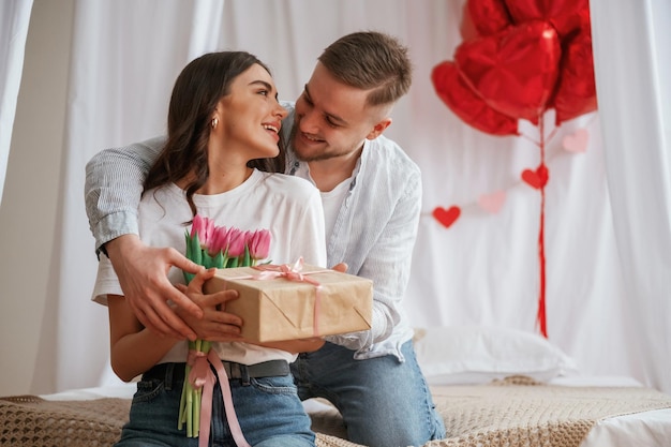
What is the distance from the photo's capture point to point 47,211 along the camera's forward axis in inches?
117

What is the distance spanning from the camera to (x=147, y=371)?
1564 millimetres

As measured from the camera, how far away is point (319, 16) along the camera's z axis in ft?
10.2

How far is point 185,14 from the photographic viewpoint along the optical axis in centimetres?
236

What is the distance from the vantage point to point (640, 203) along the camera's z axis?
7.06 ft

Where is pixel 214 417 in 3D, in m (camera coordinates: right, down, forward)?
(-0.22, 0.35, 1.49)

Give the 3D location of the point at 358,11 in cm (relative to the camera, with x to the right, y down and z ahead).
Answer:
(9, -81, 314)

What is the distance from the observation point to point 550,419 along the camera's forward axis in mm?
1992

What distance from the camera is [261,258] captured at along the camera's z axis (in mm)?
1498

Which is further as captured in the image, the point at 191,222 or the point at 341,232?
the point at 341,232

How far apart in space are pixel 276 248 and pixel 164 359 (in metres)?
0.30

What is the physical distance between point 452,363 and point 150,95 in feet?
4.43

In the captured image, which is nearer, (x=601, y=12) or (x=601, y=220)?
(x=601, y=12)

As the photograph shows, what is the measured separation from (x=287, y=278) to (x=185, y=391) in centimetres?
31

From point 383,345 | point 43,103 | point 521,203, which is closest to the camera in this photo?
point 383,345

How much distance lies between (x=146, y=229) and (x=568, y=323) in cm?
223

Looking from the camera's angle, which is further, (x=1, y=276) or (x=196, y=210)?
(x=1, y=276)

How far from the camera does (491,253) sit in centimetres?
348

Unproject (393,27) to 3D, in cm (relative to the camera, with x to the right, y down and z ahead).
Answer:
(23, -77, 325)

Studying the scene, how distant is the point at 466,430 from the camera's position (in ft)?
6.88

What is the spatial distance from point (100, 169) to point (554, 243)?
217 cm

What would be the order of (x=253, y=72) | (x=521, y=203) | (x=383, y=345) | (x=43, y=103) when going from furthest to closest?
1. (x=521, y=203)
2. (x=43, y=103)
3. (x=383, y=345)
4. (x=253, y=72)

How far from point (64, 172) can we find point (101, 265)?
0.86m
